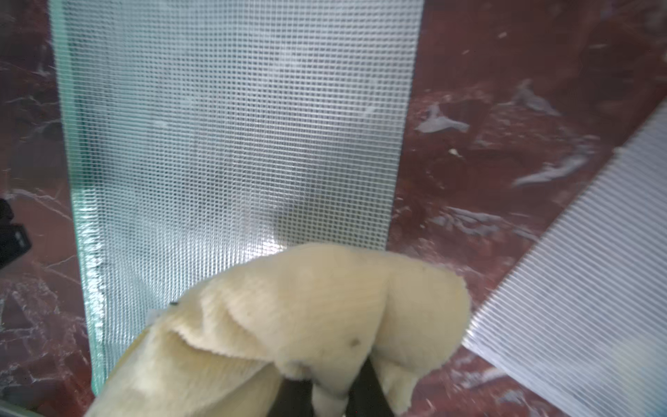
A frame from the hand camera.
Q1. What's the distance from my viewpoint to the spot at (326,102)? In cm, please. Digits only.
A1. 13.7

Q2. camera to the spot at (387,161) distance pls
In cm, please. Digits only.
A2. 13.6

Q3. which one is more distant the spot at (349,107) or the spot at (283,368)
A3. spot at (349,107)

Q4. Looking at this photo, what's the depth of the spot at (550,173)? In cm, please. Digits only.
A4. 12.2

